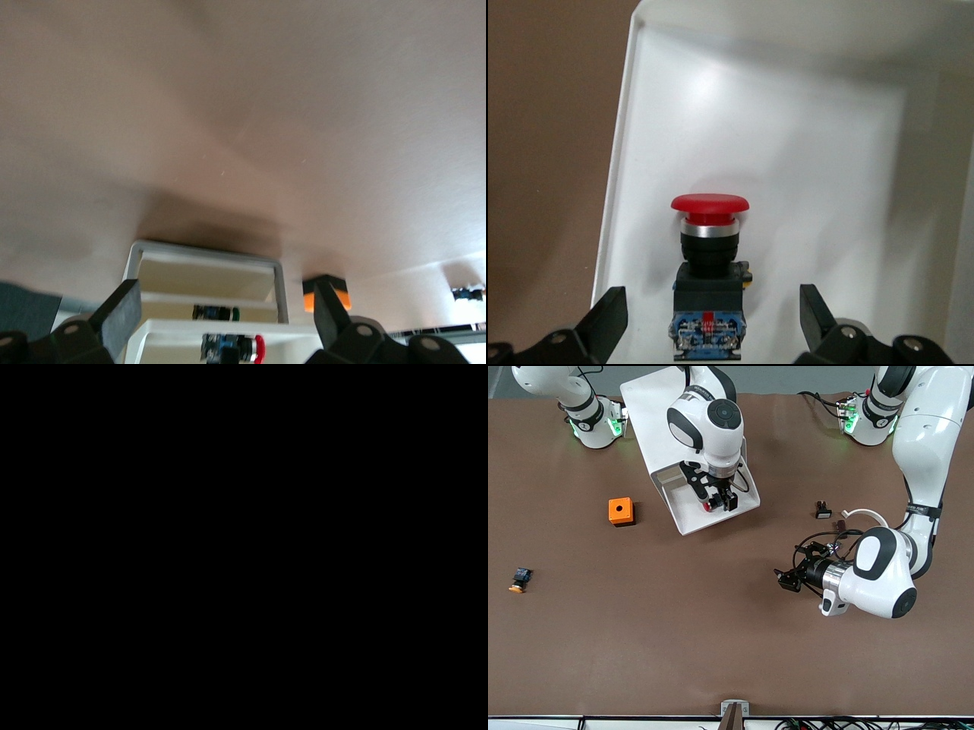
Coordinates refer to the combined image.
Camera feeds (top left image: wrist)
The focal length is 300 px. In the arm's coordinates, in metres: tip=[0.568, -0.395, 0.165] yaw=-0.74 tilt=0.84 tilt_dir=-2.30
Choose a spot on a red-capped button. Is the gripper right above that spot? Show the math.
Red-capped button: pixel (231, 348)
Going straight down, the gripper lands at: (229, 102)
Offset right in the image ≈ -0.010 m
Offset up in the image ≈ -0.242 m
Image right, in the arm's axes = (cos(yaw), sin(yaw)) = (cos(-0.74), sin(-0.74)) = (0.738, -0.674)
Image up, in the arm's axes = (-sin(yaw), cos(yaw)) = (0.674, 0.738)
Move = offset right × image right + offset up × image up = -0.010 × (0.738, -0.674) + (-0.242) × (0.674, 0.738) = (-0.170, -0.172) m
Goal = tip + move = (0.568, -0.395) + (-0.170, -0.172) = (0.398, -0.567) m
Distance to move = √((-0.170)² + (-0.172)²) = 0.242 m
Lined up (within 0.02 m)? 0.242 ≥ 0.02, so no
